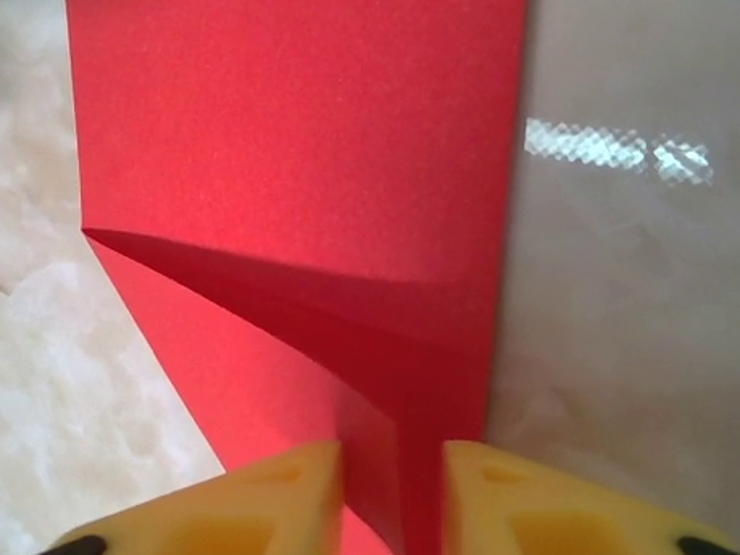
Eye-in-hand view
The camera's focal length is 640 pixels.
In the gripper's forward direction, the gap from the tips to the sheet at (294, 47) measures 3.3 centimetres.
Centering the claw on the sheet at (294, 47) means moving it 1.6 centimetres to the left and 5.5 centimetres up.
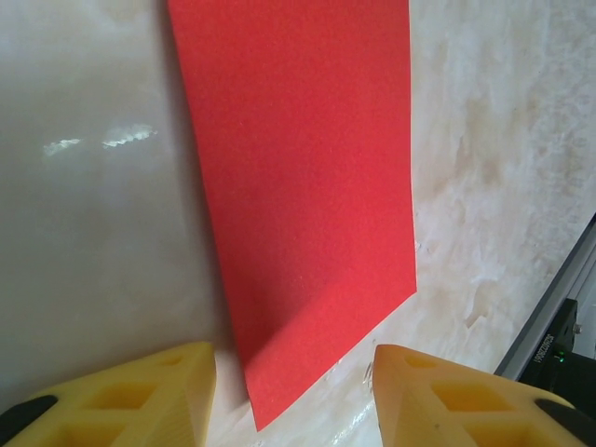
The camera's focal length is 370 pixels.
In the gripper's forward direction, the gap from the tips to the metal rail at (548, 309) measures 20.8 centimetres.
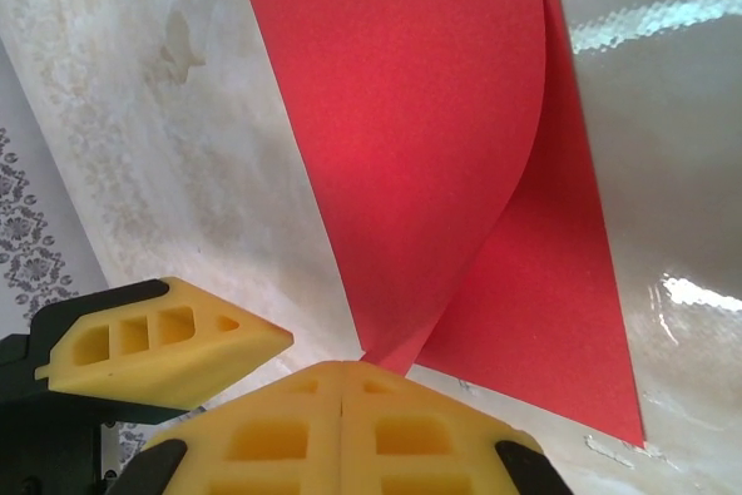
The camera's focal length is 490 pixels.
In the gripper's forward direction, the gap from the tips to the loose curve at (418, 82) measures 4.9 centimetres.
